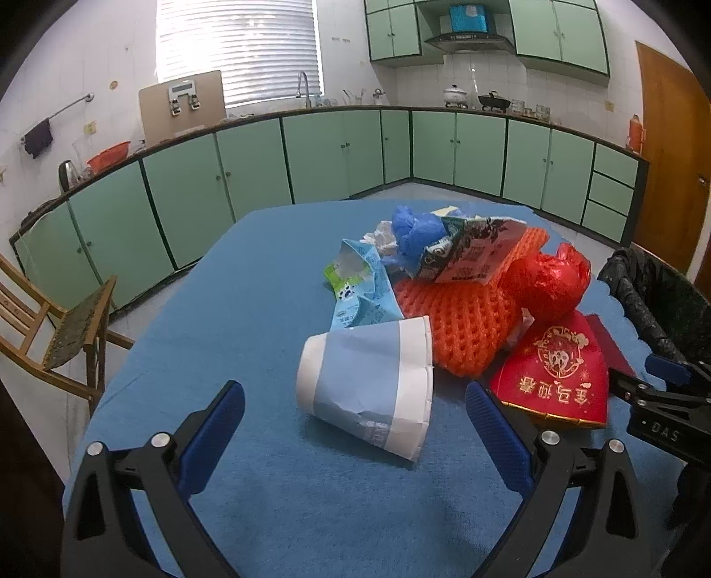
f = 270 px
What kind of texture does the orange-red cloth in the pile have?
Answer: It has a bumpy, knitted-looking texture with rows of small dimples.
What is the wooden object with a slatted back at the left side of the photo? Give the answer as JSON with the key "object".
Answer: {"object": "chair"}
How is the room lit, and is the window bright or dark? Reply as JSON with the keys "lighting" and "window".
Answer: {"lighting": "daylight", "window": "bright"}
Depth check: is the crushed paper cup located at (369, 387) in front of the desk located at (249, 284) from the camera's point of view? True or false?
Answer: True.
